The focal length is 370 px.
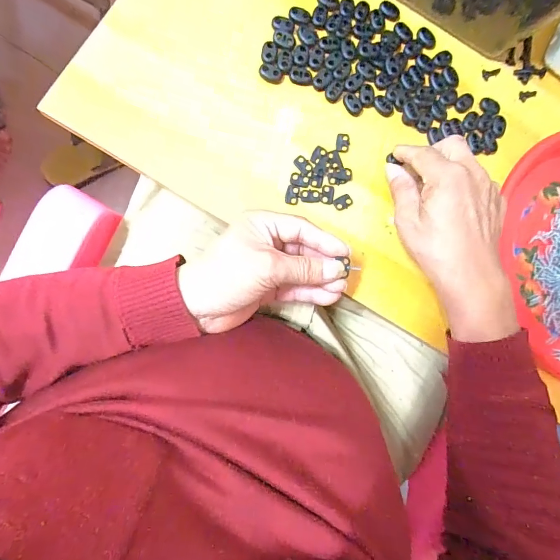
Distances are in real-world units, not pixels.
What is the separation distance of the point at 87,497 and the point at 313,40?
0.393 metres

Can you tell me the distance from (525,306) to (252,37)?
1.211 feet

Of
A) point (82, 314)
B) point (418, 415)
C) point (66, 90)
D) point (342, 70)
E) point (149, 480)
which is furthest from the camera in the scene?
point (418, 415)

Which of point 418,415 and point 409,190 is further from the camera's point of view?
point 418,415

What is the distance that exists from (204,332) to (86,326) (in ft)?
0.267

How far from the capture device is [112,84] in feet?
1.053

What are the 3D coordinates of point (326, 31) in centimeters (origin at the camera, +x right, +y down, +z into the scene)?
(4.4, -23.8, 35.0)

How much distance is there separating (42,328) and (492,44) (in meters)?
0.483

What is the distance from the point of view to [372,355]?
15.77 inches

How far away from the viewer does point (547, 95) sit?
1.264 feet

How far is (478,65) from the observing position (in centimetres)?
37.6

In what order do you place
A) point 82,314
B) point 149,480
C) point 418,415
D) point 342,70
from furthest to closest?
point 418,415 > point 342,70 > point 82,314 > point 149,480

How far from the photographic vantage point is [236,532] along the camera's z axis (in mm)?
199

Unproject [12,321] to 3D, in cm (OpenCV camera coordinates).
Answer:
(-18.0, 2.8, 24.7)

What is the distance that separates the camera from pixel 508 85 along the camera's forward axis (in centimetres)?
38.0

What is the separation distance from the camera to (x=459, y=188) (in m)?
0.276

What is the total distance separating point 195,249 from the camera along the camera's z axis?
35.9 cm

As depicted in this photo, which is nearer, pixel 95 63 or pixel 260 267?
pixel 260 267

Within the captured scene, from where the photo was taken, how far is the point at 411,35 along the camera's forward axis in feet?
1.200

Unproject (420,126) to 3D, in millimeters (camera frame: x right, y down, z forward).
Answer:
(137, -150, 359)

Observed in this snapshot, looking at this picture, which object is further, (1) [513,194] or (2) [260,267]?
(1) [513,194]

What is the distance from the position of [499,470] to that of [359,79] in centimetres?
35.9

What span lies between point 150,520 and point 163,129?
30.4 centimetres
